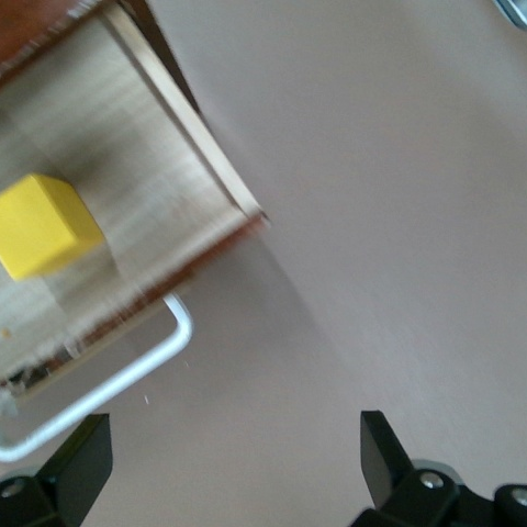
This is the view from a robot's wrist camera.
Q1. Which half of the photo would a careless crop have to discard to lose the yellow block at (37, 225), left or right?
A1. left

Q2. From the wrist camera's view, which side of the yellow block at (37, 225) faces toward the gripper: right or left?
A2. right

